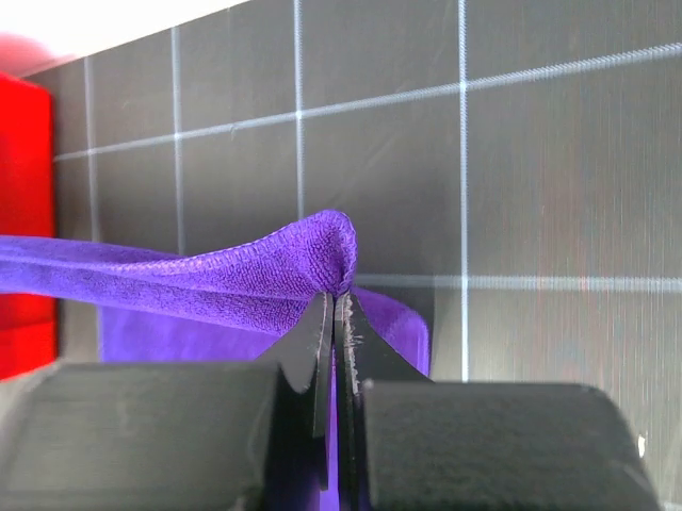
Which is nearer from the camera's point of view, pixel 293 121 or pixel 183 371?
pixel 183 371

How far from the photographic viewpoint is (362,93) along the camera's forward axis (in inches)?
9.94

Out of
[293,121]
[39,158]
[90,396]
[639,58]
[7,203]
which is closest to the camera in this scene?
[90,396]

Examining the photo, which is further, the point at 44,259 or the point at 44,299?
the point at 44,299

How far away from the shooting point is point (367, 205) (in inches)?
10.02

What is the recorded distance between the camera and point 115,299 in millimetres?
193

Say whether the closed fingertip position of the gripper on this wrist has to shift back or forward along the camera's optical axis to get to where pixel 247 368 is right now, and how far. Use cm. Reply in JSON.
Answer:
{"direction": "back", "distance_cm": 11.5}

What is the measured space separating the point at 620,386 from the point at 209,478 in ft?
0.757

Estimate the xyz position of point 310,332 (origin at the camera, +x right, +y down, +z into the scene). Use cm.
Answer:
(-0.8, 1.9, 10.3)

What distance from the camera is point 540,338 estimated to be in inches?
8.50

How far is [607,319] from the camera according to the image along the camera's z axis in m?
0.203

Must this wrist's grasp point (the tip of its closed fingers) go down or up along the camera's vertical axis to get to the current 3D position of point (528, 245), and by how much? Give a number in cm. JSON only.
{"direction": "up", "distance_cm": 2.3}

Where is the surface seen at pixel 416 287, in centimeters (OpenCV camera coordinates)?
(4.3, 1.9, 24.4)

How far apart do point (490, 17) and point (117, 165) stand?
0.302 meters

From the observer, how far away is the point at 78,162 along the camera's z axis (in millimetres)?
371

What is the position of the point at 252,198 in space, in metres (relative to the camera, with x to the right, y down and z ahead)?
(-0.063, -0.039, 0.291)

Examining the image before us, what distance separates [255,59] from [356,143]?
0.328ft

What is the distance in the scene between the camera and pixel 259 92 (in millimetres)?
285

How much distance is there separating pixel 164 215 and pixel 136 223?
0.107 feet

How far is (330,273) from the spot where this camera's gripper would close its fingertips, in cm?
1.2

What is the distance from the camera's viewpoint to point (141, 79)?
0.333 meters

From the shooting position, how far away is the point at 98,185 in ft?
1.184

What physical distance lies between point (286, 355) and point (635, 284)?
0.187m

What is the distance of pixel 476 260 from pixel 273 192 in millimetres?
140

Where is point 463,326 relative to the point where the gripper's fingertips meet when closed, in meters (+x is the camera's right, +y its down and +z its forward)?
(0.070, 0.022, 0.084)

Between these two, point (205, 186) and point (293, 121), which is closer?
point (293, 121)

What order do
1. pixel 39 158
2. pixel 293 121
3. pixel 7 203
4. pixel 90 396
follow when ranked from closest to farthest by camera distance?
pixel 90 396 < pixel 293 121 < pixel 7 203 < pixel 39 158
